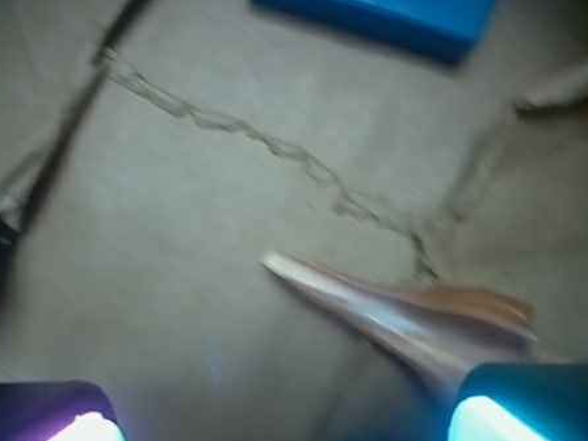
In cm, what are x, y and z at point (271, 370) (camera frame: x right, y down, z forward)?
(-0.6, 4.2, 11.7)

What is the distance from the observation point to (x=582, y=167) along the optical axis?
0.369ft

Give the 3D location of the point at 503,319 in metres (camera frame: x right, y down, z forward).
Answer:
(0.046, 0.022, 0.095)

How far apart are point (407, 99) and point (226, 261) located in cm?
6.6

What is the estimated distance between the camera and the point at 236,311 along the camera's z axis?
0.387ft

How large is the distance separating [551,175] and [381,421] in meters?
0.078

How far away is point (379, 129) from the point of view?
12.0 centimetres

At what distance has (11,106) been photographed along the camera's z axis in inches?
4.54

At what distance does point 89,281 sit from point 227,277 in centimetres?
3.9

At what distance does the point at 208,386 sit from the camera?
0.383ft

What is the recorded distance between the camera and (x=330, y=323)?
118 mm

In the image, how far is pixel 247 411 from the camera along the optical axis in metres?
0.117

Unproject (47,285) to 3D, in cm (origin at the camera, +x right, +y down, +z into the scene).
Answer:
(-7.0, 1.8, 11.6)

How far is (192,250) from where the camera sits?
119mm

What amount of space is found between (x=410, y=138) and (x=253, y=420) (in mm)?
88

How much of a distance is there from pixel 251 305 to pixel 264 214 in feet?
0.083

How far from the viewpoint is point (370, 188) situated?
0.391ft
